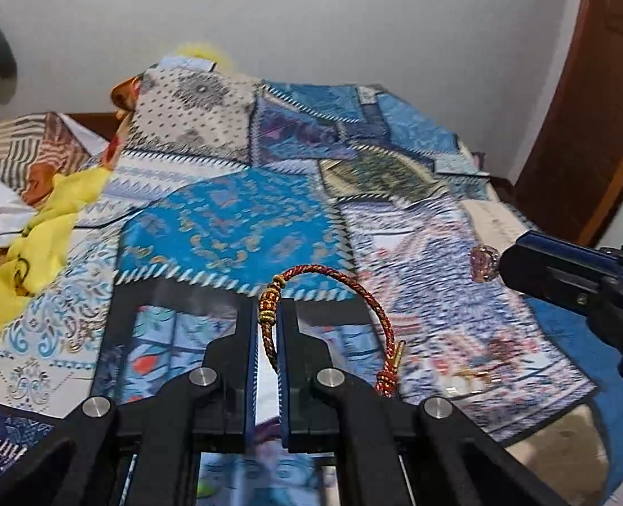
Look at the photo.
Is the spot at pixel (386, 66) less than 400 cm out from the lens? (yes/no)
yes

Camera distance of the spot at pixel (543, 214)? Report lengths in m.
1.798 m

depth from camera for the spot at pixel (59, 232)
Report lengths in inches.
13.3 in

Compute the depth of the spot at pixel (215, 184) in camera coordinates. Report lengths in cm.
38.5 cm

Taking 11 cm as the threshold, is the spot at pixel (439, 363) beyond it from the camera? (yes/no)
yes

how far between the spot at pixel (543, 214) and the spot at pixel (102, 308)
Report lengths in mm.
2268 mm

